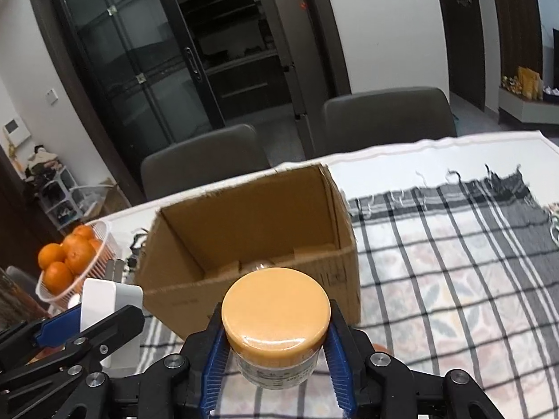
Exceeds 7 centimeters in width: the orange lid? (yes/no)
Answer: No.
Estimate the camera's range to the orange lid. Round it.
Answer: 10 centimeters.
